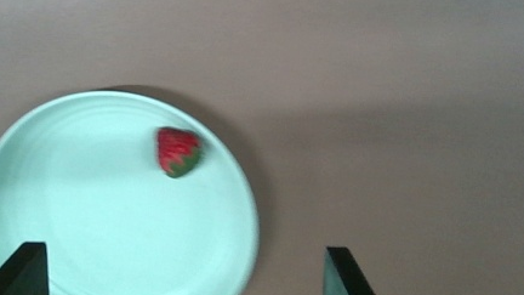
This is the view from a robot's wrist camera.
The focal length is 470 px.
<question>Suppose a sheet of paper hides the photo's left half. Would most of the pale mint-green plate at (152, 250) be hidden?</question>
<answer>Yes.</answer>
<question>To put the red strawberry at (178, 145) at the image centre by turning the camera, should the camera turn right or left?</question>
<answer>Left.</answer>
